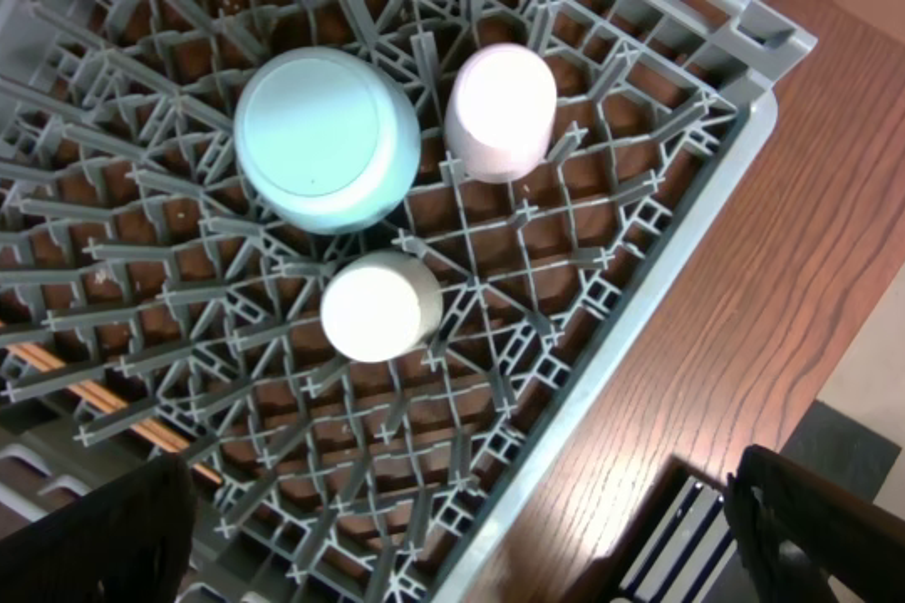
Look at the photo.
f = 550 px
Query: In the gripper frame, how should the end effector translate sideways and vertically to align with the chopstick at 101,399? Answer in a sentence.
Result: In the gripper frame, pointing the fingers straight at the chopstick at 101,399 calls for a shift of 271 mm left and 171 mm down.
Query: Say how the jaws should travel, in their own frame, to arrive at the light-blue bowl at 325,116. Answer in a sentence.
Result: The TCP reaches the light-blue bowl at 325,116 after a tool-frame translation of 76 mm left, 36 mm up and 261 mm forward.
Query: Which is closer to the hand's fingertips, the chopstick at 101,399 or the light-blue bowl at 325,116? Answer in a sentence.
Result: The fingertips lie closer to one of the chopstick at 101,399 and the light-blue bowl at 325,116: the light-blue bowl.
